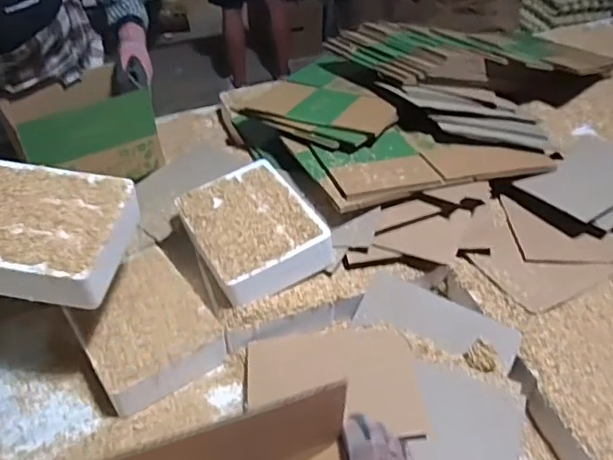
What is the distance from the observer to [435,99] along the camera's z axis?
3.570 ft

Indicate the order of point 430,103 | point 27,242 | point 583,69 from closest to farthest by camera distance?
point 27,242 → point 430,103 → point 583,69

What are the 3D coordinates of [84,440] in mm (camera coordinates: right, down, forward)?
(-308, 291, 764)

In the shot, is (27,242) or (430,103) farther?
(430,103)

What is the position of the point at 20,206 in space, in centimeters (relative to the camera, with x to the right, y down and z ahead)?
(-38.3, -3.1, 73.8)

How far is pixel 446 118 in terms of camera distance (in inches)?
41.74

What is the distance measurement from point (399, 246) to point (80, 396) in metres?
0.54

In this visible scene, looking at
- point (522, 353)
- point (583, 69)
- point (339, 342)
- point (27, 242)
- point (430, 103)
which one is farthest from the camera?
point (583, 69)

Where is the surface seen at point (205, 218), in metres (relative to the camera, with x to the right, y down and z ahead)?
(-0.161, -0.019, 0.888)

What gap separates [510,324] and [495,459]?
19.1 cm

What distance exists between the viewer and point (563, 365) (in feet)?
2.57

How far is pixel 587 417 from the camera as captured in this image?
73.0 cm

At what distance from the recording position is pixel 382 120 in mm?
1083

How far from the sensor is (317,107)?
1.14 meters

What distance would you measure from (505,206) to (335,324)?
1.254ft

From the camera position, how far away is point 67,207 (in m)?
0.74

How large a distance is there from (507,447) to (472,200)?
404mm

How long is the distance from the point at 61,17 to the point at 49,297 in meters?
0.58

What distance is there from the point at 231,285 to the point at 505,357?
410 mm

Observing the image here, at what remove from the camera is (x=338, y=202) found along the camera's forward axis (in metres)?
0.91

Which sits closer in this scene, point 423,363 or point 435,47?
point 423,363

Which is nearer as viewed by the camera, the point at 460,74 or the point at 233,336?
the point at 233,336

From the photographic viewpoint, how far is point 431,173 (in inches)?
38.37
